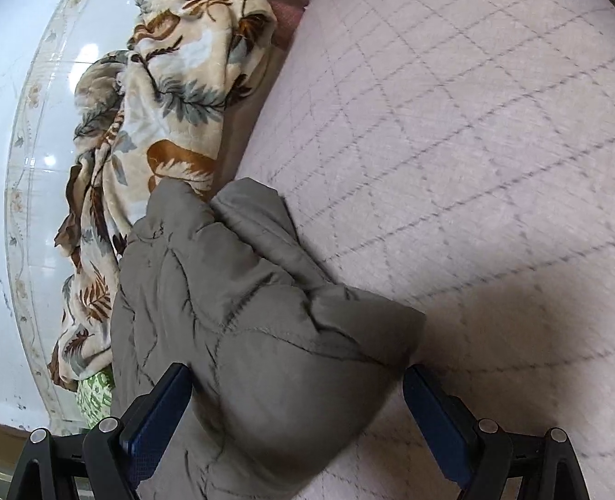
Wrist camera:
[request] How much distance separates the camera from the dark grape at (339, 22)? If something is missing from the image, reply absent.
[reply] absent
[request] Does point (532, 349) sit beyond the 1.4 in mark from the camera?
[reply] Yes
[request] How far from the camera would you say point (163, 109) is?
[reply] 12.3 in
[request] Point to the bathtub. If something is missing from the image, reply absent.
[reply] absent
